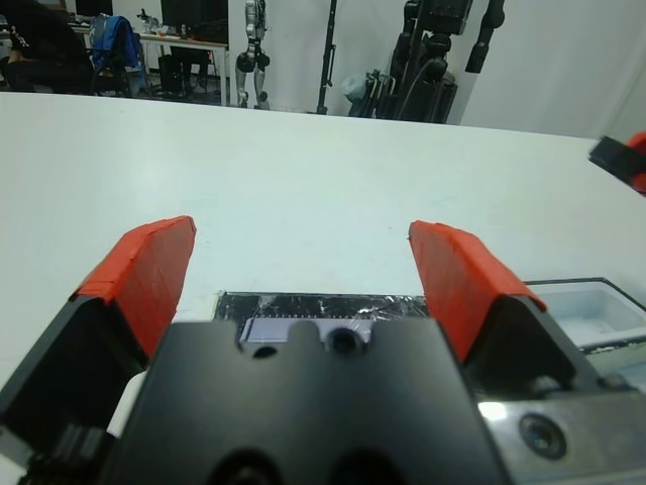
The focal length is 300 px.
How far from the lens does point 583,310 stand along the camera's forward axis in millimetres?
176

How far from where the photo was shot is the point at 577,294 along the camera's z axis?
172 millimetres
